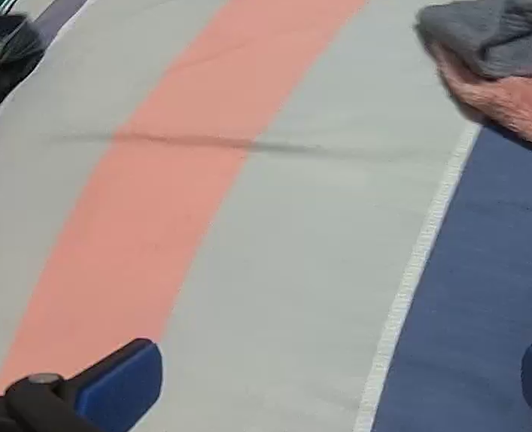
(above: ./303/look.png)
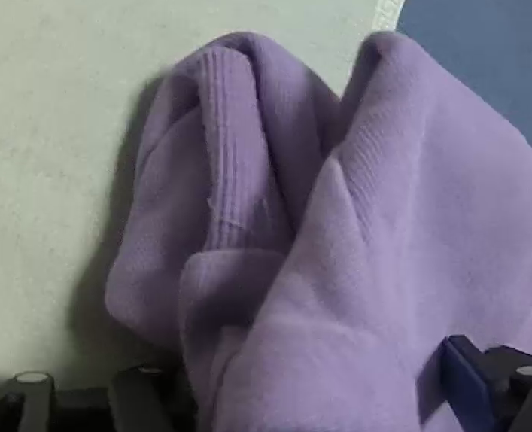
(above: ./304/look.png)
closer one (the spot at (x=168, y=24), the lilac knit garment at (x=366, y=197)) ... The lilac knit garment at (x=366, y=197).
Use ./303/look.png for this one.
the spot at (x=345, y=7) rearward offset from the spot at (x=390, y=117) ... 3.3 inches.
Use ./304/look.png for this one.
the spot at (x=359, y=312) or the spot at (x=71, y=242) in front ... The spot at (x=359, y=312).
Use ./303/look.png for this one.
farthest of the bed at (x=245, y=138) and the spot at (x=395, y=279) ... The bed at (x=245, y=138).
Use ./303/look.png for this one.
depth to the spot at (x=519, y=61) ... 19.0 inches.
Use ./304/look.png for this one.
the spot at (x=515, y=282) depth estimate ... 5.3 inches.
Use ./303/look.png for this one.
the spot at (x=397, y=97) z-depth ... 21.4 inches.
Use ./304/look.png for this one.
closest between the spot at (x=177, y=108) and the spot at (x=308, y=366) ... The spot at (x=308, y=366).
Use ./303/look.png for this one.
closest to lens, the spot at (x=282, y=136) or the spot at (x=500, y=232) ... The spot at (x=500, y=232).
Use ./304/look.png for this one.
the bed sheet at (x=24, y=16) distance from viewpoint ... 5.2 inches.
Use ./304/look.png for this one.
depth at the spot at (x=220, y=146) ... 4.6 inches.
